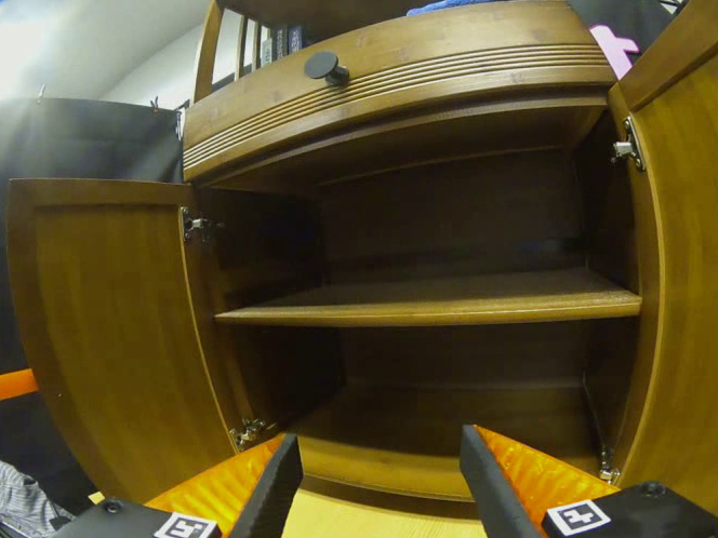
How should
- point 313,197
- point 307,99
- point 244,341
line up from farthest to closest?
point 313,197, point 244,341, point 307,99

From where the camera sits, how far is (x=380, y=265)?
62.6 centimetres

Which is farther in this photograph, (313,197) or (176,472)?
(313,197)

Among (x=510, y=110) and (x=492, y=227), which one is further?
(x=492, y=227)

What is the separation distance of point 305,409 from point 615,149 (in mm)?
621

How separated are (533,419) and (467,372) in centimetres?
18.0

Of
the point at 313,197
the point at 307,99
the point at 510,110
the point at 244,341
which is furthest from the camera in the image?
the point at 313,197

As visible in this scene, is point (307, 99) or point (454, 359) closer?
point (307, 99)

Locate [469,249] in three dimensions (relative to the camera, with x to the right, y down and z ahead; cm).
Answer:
(18.2, -3.9, 54.9)

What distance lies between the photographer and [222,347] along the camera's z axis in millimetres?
440

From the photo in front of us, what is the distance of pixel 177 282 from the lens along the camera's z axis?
40.0 centimetres

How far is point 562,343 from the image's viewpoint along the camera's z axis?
1.594 ft

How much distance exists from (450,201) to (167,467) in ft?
2.049

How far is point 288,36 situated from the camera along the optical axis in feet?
1.747

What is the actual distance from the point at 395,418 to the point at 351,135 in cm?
47.1

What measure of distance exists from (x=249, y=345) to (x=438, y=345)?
0.329 m

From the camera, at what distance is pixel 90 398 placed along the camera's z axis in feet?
0.887

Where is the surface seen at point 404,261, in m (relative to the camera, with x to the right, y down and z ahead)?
(0.081, -0.014, 0.604)

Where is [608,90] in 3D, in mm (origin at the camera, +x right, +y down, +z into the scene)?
(198, -170, 188)

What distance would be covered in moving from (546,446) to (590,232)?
0.324 meters

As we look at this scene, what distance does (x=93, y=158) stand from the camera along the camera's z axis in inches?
36.98

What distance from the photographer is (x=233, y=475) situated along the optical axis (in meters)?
0.100

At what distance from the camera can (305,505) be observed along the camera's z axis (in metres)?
0.407
